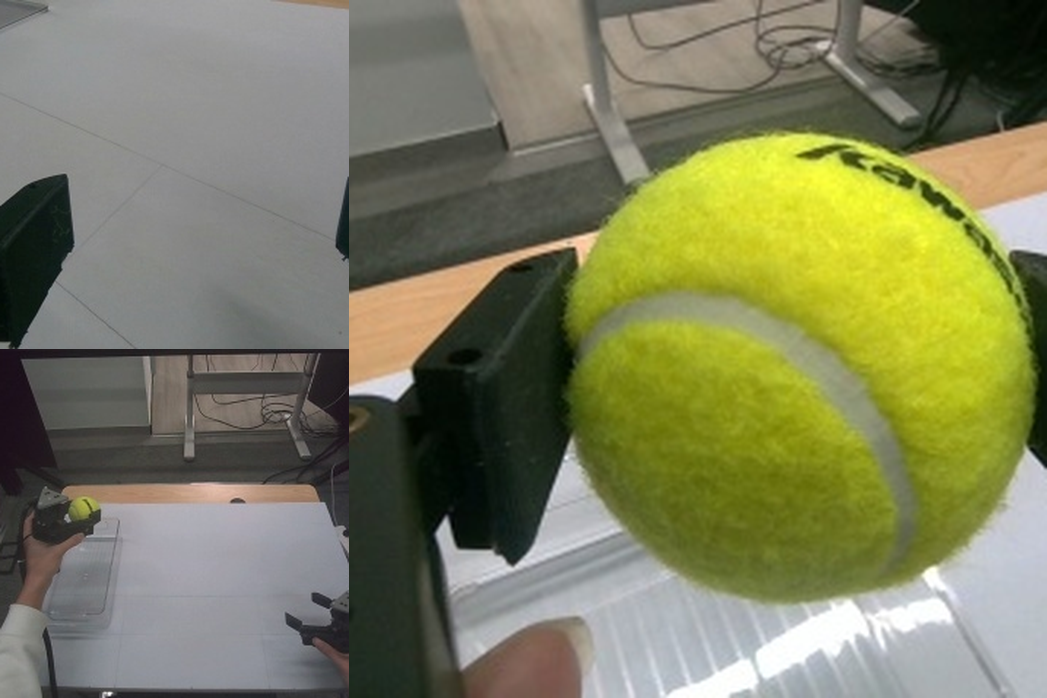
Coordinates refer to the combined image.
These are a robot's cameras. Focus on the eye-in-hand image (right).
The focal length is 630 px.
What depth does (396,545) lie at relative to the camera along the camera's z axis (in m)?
0.060

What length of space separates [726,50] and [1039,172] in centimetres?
188.9

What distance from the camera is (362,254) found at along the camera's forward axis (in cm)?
148.9

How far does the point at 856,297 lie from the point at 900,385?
12mm

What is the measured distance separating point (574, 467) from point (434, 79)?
1595mm

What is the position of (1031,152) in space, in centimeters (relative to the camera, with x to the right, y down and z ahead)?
(27.0, -16.0, 49.0)

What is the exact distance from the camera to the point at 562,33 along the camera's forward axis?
2.236 m

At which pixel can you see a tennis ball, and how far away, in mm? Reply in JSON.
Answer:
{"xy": [804, 362], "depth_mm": 76}

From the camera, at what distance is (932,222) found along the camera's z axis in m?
0.082

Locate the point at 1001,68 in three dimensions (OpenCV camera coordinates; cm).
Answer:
(87.3, -80.7, 173.8)

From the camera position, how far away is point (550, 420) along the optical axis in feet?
0.314

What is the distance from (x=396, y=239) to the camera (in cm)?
151.7

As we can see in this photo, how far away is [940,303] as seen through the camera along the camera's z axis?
0.077 meters

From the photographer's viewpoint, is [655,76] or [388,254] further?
[655,76]

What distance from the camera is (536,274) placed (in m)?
0.100

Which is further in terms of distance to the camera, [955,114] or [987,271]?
[955,114]

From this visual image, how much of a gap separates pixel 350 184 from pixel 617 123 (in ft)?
2.267

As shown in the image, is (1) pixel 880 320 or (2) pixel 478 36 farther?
(2) pixel 478 36
